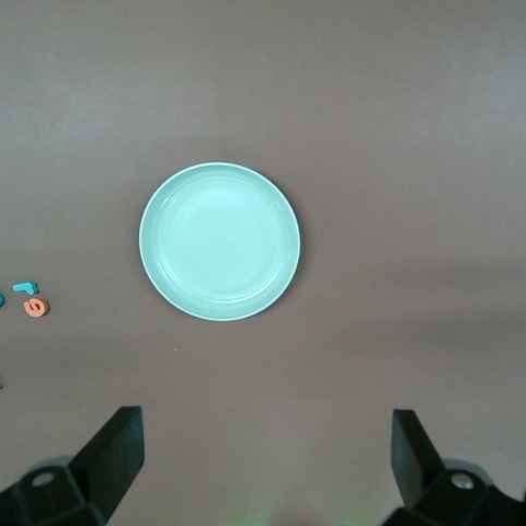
Q: In image terms, is the mint-green plate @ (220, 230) left of the end effector?
A: yes
Q: How far above or below the gripper's pointing line does the mint-green plate sit in the in-hand camera in inches? Roughly is fine.
A: 2 up
Q: Tell me whether the jaws would still fall short of the mint-green plate once pushed 27 in along their axis.
A: no
